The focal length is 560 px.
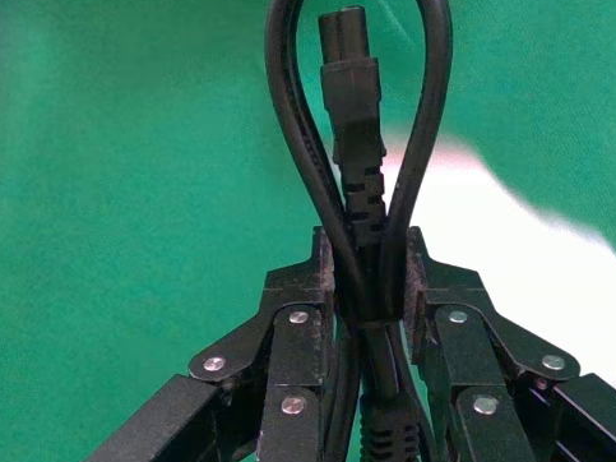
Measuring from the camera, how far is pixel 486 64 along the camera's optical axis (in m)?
0.253

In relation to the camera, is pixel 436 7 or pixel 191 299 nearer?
pixel 436 7

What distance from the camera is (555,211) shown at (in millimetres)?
246

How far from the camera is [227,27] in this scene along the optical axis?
30.3 centimetres

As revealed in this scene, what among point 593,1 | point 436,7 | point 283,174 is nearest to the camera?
point 436,7

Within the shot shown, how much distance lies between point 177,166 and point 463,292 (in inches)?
8.66

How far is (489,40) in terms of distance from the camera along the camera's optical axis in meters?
0.252

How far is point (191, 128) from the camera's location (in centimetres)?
31.1

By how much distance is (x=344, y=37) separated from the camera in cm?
14.6

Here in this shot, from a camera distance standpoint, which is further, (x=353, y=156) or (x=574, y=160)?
(x=574, y=160)

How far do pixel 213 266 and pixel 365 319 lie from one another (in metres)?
0.168

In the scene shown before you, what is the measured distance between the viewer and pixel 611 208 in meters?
0.237

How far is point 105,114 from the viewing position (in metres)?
0.331

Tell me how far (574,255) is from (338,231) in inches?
5.69

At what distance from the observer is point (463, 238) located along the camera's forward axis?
0.262 meters

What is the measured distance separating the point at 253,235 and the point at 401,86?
0.358 ft

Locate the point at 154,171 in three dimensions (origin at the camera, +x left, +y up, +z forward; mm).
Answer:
(86, 34, 320)

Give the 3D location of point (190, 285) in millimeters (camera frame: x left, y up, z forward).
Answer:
(65, -30, 313)

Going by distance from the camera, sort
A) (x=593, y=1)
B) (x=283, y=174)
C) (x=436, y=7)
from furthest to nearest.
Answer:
(x=283, y=174) > (x=593, y=1) > (x=436, y=7)

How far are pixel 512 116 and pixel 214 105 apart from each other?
0.155 metres

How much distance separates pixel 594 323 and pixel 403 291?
0.447ft

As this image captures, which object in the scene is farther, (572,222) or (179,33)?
(179,33)

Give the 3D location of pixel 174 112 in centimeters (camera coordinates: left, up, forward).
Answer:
(7.4, 6.6, 31.5)
